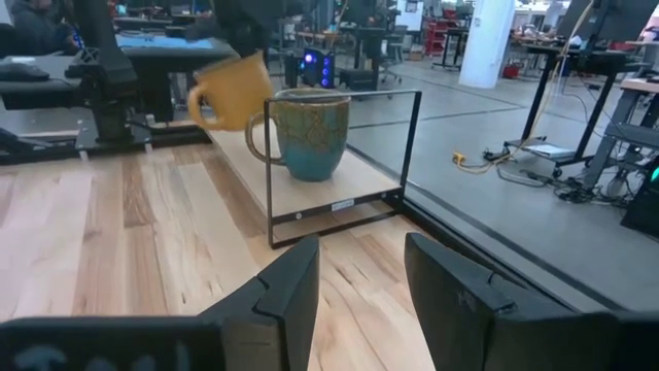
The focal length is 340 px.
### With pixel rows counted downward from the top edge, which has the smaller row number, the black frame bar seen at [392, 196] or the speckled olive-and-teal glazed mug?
the speckled olive-and-teal glazed mug

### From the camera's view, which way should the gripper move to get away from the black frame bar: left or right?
left

